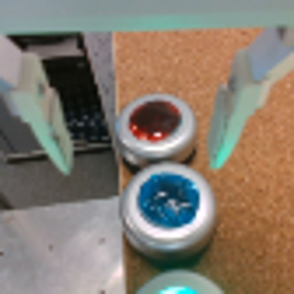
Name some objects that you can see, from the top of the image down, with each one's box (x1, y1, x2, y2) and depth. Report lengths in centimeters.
- black keyboard: [46, 56, 108, 144], 190.5 cm
- silver jar with red top: [116, 94, 196, 168], 29.1 cm
- silver jar with blue top: [122, 161, 217, 259], 24.5 cm

